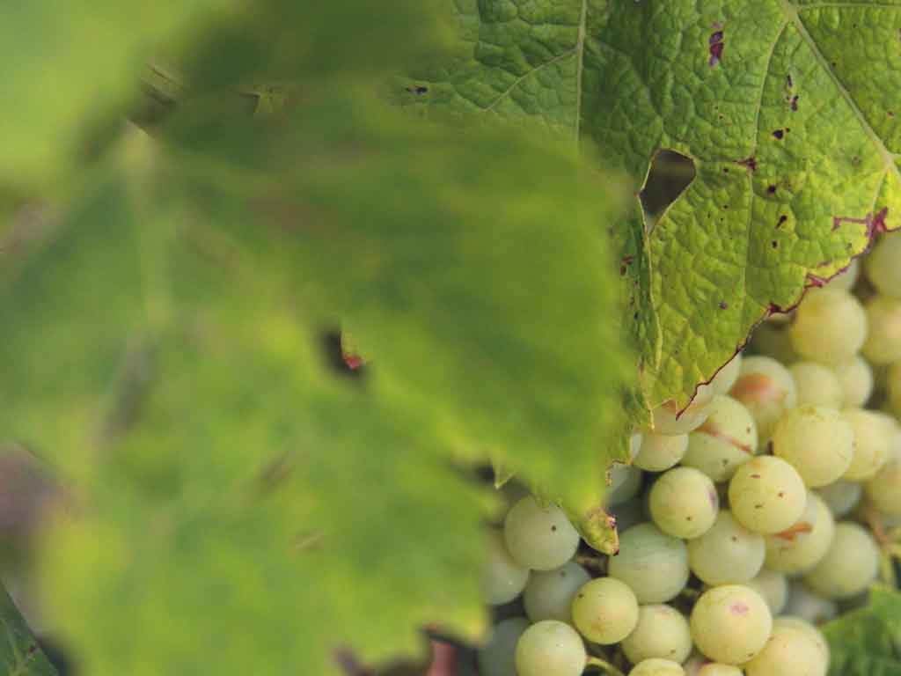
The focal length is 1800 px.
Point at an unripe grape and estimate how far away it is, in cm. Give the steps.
Pixel: (722, 440)
Edge pixels: (705, 472), (742, 404)
Apparent size = sqrt((742 - 705)**2 + (472 - 404)**2) = 77 px
Actual size ~ 1.3 cm
Distance from the camera = focal length * actual size / apparent size = 1800 * 1.3 / 77 = 30.4 cm
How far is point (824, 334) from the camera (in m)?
0.321
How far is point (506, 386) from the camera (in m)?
0.218
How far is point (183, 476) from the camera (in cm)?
21.6
